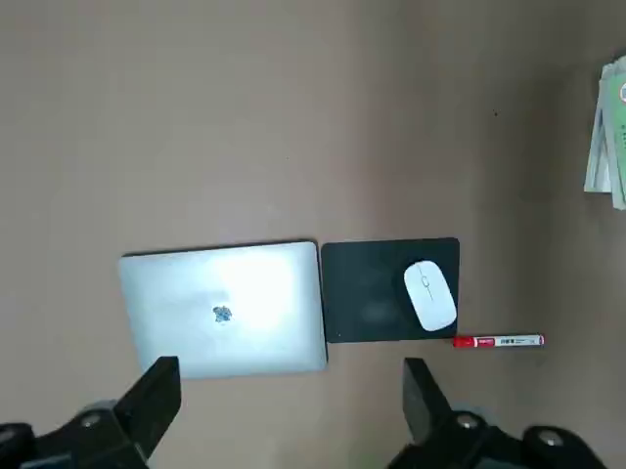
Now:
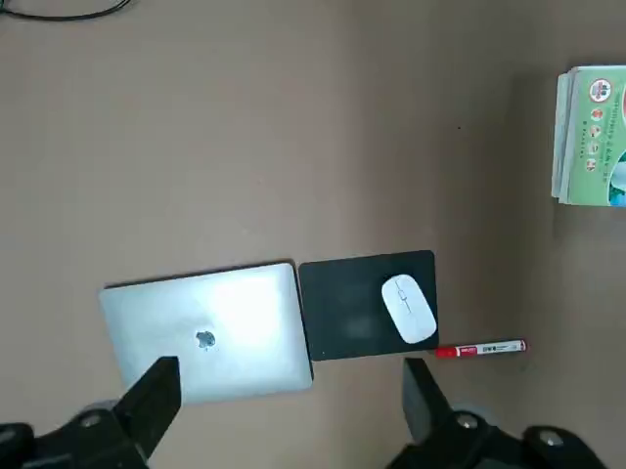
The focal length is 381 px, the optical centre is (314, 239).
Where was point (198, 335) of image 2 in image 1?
[214, 310]
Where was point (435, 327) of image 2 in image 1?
[455, 316]
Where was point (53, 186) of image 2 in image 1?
[77, 149]
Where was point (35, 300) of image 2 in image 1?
[53, 264]
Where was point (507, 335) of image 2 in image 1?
[526, 329]
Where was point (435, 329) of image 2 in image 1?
[455, 318]
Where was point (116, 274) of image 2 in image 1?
[136, 242]
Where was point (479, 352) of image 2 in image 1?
[497, 344]
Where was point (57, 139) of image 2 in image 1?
[83, 101]
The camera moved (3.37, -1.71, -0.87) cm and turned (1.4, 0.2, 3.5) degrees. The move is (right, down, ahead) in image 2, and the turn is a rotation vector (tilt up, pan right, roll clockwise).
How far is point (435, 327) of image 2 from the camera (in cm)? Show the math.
Match in image 1: (455, 316)
Lens distortion: small
With the camera's turn undone = (455, 316) rotated by (-1.4, -0.2, -3.5) degrees = (459, 317)
Shift in x = 459 - 435 = 24 px
Pixels from centre = 459 - 314 = 145 px
Depth = (focal length * move right - pixels from centre * move ahead) / shift = (381 * 3.37 - 145 * (-0.87)) / 24 = (1283.97 - (-126.15)) / 24 = 1410.12 / 24 = 58.8 cm
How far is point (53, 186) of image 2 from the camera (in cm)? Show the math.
Match in image 1: (77, 149)
Lens distortion: small
With the camera's turn undone = (77, 149) rotated by (-1.4, -0.2, -3.5) degrees = (72, 173)
Shift in x = 72 - 53 = 19 px
Pixels from centre = 72 - 314 = -242 px
Depth = (focal length * move right - pixels from centre * move ahead) / shift = (381 * 3.37 - (-242) * (-0.87)) / 19 = (1283.97 - 210.54) / 19 = 1073.43 / 19 = 56.5 cm
